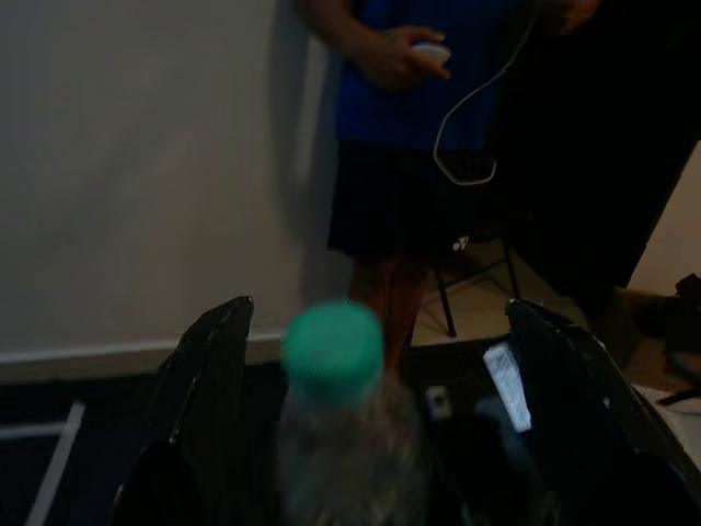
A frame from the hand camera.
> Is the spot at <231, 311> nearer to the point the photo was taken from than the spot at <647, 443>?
No.
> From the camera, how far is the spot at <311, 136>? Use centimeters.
Close to 100.7 cm.
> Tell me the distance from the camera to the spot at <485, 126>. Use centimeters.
91.7 cm, roughly.
